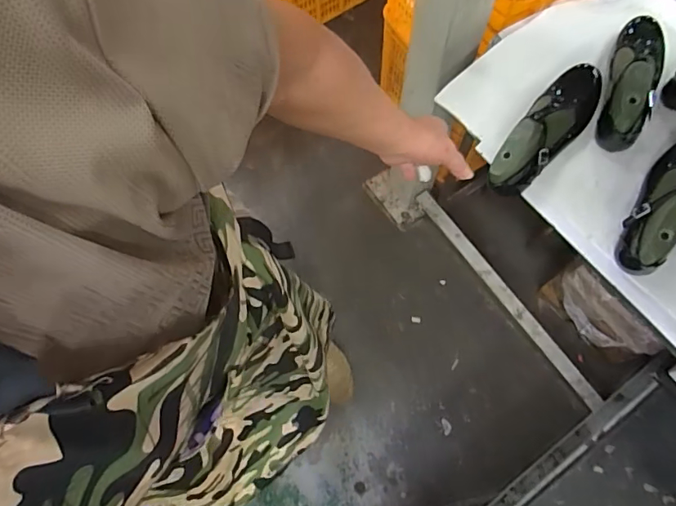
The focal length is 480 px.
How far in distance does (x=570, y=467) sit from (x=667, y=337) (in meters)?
0.409

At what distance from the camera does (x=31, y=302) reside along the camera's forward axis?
16.9cm

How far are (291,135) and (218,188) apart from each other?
3.713 feet

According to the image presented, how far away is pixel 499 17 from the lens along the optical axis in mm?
925

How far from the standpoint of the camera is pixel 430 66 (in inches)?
38.19

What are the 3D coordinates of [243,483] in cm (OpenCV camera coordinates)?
(-16.4, 40.1, 84.3)

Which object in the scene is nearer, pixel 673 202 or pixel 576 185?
pixel 673 202

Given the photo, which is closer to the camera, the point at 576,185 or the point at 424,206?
the point at 576,185

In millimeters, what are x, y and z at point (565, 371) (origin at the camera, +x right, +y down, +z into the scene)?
(600, 314, 1274)

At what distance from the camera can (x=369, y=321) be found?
1.401m

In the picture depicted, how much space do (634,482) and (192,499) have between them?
2.729ft

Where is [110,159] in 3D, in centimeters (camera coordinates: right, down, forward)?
(-7.4, -3.0, 15.8)

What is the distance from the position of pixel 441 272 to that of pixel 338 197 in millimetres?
398

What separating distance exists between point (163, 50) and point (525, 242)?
134.2 cm

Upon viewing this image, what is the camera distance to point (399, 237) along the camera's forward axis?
58.08 inches

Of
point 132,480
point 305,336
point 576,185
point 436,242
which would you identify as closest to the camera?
point 132,480

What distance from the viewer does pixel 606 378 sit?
4.264 ft

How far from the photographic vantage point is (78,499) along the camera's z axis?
0.802 feet

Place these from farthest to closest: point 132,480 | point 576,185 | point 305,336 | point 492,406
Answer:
1. point 492,406
2. point 576,185
3. point 305,336
4. point 132,480

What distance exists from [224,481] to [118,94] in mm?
779

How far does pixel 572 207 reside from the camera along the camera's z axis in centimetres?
78.0

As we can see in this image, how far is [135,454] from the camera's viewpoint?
0.261 metres

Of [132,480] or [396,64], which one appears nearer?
[132,480]
